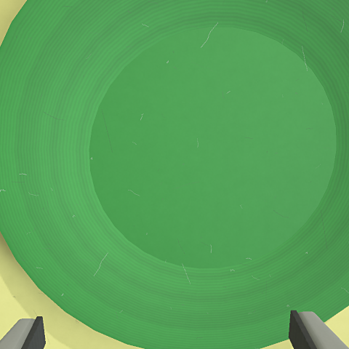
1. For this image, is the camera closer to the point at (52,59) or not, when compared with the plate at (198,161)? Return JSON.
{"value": true}
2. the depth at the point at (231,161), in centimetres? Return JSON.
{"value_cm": 24.8}
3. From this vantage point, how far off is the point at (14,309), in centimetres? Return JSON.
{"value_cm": 27.2}
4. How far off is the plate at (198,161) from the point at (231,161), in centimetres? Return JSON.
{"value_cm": 2.1}
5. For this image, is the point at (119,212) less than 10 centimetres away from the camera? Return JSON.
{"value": false}
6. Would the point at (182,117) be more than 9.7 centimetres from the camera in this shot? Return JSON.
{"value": true}
